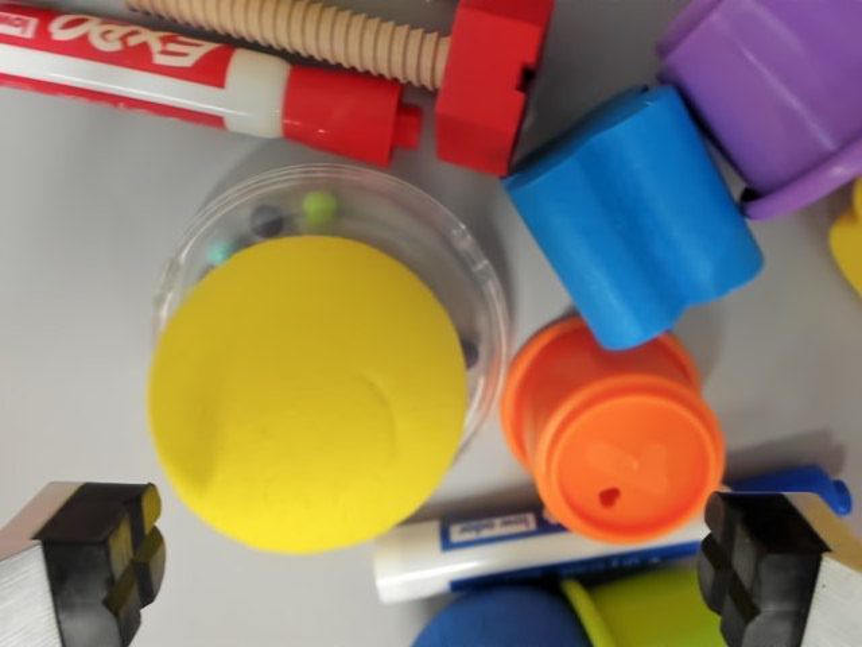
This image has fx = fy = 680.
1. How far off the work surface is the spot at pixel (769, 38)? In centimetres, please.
4.3 cm
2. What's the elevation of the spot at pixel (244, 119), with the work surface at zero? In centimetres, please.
1.6 cm
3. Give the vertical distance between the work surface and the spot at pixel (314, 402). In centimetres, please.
6.1 cm
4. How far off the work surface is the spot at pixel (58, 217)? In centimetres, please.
0.0 cm
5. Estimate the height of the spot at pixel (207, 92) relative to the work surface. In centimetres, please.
1.7 cm
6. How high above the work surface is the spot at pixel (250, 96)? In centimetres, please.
1.7 cm
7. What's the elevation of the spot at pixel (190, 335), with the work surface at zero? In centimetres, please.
5.1 cm
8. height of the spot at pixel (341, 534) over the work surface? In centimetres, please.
5.9 cm
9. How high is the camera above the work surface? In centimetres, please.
16.6 cm
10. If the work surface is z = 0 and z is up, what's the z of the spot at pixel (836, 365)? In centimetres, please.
0.0 cm
